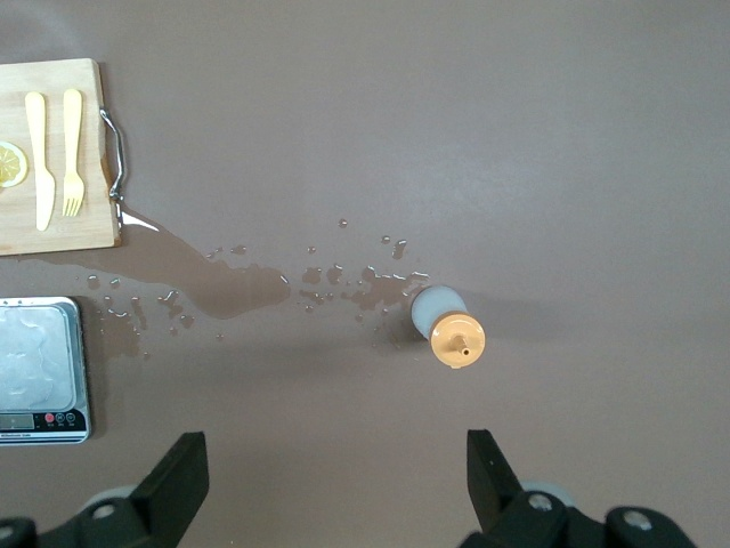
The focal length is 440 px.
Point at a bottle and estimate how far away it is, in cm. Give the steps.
Position in the image: (454, 333)
Edges: (429, 340), (467, 312)
Apparent span = √((467 - 429)² + (340 - 312)²) = 47 px
True span ≈ 4.7 cm
Depth = focal length · true span / apparent span = 440 · 4.7 / 47 = 44.0 cm
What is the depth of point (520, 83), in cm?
55.7
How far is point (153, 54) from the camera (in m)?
0.567
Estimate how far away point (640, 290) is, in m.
0.578
